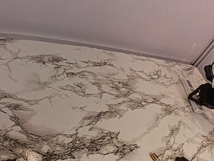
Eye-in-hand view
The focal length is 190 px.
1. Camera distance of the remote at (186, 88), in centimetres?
66.2 cm
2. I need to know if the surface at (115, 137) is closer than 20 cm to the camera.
No
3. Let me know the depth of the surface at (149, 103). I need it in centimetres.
50.6 cm
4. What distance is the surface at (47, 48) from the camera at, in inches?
18.6 in
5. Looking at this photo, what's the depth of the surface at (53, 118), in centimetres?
34.6 cm
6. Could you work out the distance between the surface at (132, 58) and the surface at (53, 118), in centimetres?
36.9 cm
